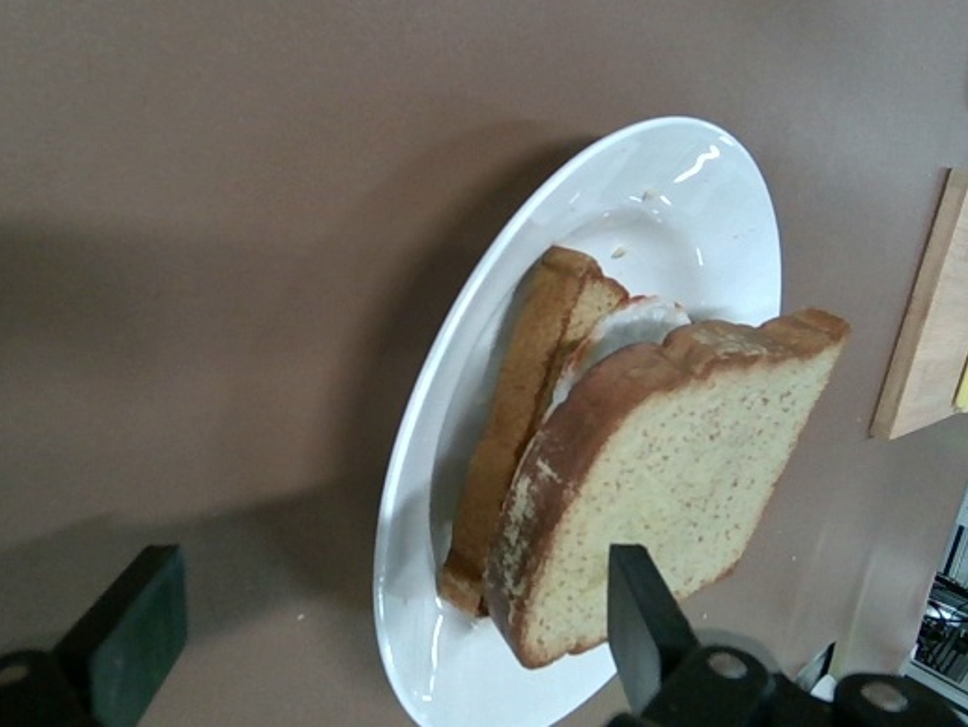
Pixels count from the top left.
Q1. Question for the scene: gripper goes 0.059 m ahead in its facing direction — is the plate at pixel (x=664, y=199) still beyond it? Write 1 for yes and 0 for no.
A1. 1

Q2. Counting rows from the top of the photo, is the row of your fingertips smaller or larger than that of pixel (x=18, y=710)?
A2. smaller

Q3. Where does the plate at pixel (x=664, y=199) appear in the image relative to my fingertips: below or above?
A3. above

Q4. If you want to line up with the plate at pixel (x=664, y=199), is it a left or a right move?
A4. right

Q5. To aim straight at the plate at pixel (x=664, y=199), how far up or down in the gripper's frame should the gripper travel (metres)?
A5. 0.085 m up

